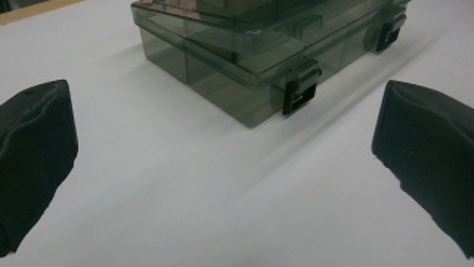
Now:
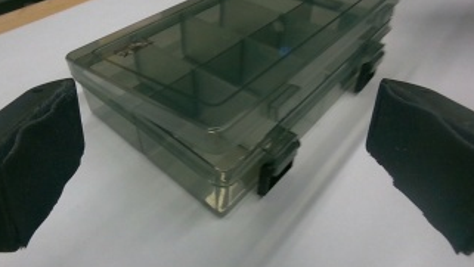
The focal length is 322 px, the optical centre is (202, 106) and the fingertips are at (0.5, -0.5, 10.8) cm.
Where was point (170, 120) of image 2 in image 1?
[214, 33]
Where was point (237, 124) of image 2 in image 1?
[268, 32]
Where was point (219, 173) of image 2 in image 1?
[253, 77]
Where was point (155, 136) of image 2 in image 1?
[202, 57]
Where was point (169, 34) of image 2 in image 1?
out of view
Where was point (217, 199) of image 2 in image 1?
[249, 108]
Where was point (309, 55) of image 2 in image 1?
out of view
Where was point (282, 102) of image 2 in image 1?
[306, 24]
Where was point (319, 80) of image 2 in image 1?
[341, 24]
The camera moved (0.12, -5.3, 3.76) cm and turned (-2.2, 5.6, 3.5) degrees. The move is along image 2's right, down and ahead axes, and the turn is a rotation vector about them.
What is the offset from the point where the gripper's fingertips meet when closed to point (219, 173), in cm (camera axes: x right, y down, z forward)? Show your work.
Match in image 1: (253, 77)
Lens distortion: small
Without the rotation = (253, 77) rotated by (2.2, -5.6, -3.5) degrees = (219, 63)
Shift in y = 63 - 173 = -110 px
Pixels from centre = 63 - 106 = -43 px
Depth = (focal length · move down - pixels from centre · move ahead) / shift = (322 · (-5.3) - (-43) · 3.76) / (-110) = (-1706.6 - (-161.68)) / (-110) = -1544.92 / (-110) = 14.0 cm
Right of the camera = (x - centre x) · depth / focal length = (219 - 202) · 14.0 / 322 = 0.7 cm
Down from the camera = (y - centre y) · depth / focal length = (173 - 106) · 14.0 / 322 = 2.9 cm
Offset = (right, down, depth) - fingertips = (0.7, 2.9, 14.0) - (0.5, -0.5, 10.8) = (0.2, 3.4, 3.2) cm
If I closed now, would that point be between the fingertips? no
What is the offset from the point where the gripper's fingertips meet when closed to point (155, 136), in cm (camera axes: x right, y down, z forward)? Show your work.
Match in image 1: (202, 57)
Lens distortion: small
Without the rotation = (202, 57) rotated by (2.2, -5.6, -3.5) degrees = (167, 45)
Shift in y = 45 - 136 = -91 px
Pixels from centre = 45 - 106 = -61 px
Depth = (focal length · move down - pixels from centre · move ahead) / shift = (322 · (-5.3) - (-61) · 3.76) / (-91) = (-1706.6 - (-229.36)) / (-91) = -1477.24 / (-91) = 16.2 cm
Right of the camera = (x - centre x) · depth / focal length = (155 - 202) · 16.2 / 322 = -2.4 cm
Down from the camera = (y - centre y) · depth / focal length = (136 - 106) · 16.2 / 322 = 1.5 cm
Offset = (right, down, depth) - fingertips = (-2.4, 1.5, 16.2) - (0.5, -0.5, 10.8) = (-2.9, 2.0, 5.4) cm
If I closed now, would that point be between the fingertips? no
